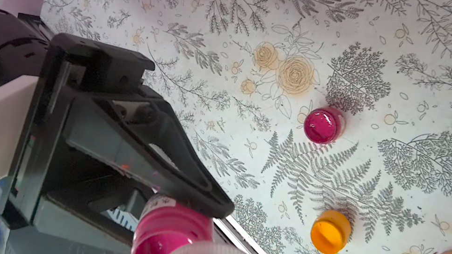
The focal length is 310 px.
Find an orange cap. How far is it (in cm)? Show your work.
Position in the image: (332, 228)
Edges: (317, 249), (344, 215)
Apparent size = √((344 − 317)² + (249 − 215)²) = 43 px
Physical size ≈ 4.1 cm
Depth = focal length × physical size / apparent size = 310 × 4.1 / 43 = 29.6 cm
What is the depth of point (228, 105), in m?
0.392
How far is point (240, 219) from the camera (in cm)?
39.6
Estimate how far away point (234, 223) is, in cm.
40.3
